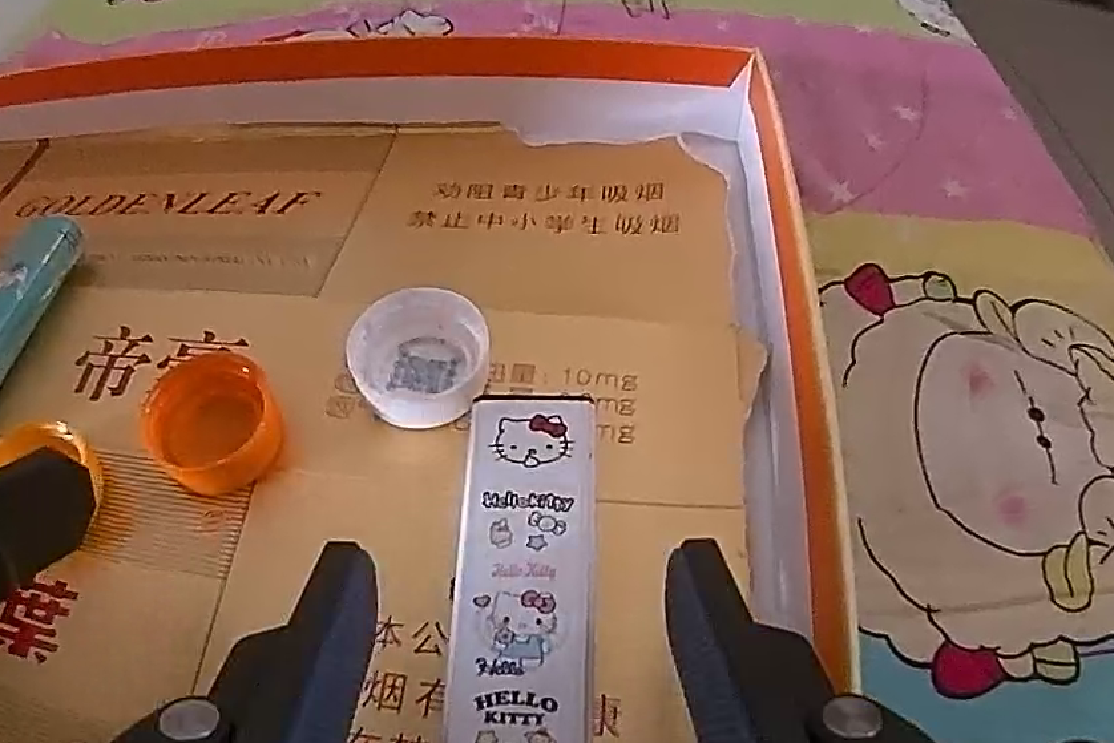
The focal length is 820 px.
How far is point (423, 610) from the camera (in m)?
0.150
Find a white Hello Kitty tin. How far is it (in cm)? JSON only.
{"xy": [524, 570], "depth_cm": 14.2}
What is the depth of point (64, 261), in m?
0.204
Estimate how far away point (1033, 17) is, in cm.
151.3
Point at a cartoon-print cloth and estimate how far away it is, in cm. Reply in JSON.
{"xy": [1064, 588], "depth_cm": 14.4}
